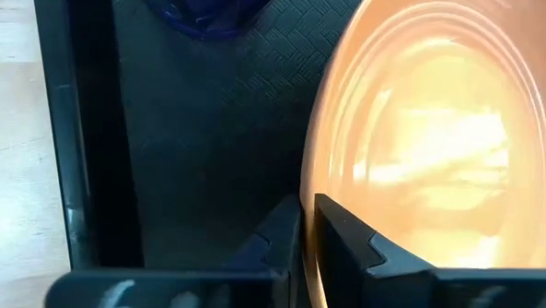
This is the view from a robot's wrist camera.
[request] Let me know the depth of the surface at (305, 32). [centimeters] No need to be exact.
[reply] The depth is 16 centimeters.
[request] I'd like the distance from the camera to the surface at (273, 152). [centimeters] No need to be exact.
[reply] The camera is 16 centimeters from the surface at (273, 152).
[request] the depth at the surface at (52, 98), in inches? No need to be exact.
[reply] Roughly 4 inches from the viewpoint.
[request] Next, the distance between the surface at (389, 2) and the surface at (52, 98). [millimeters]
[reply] Roughly 146 millimeters.
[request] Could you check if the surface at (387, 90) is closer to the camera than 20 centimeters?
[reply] yes
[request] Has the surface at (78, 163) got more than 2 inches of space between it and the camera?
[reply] yes
